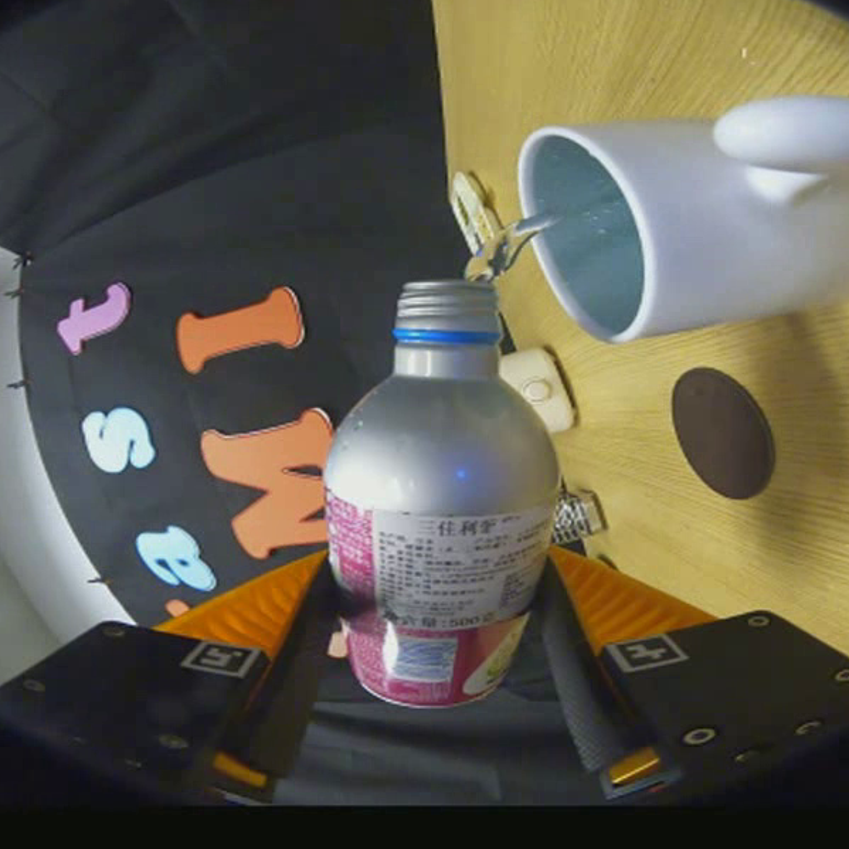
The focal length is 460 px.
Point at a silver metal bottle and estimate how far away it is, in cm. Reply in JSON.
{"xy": [442, 462], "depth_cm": 10.2}
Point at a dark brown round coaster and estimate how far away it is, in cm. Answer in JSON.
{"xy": [720, 424], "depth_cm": 24.4}
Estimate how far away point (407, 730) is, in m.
0.85
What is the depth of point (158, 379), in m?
1.01
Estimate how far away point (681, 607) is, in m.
0.09
